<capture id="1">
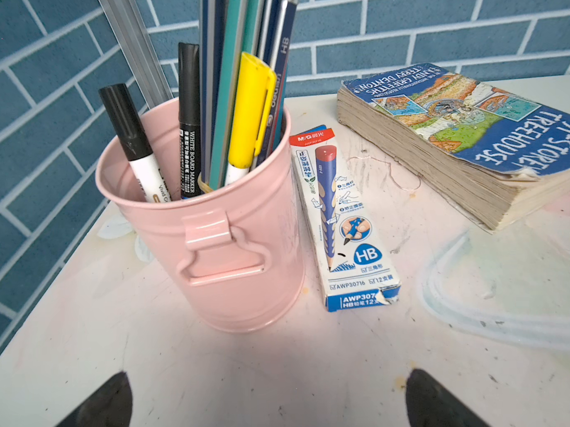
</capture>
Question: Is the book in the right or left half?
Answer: right

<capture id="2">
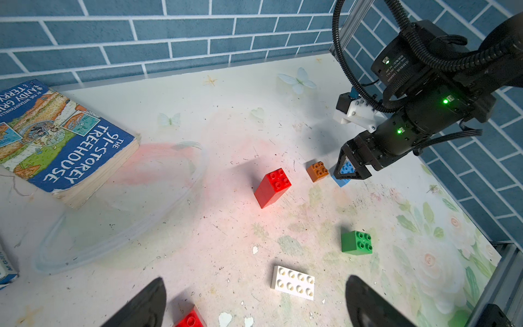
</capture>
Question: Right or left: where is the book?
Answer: left

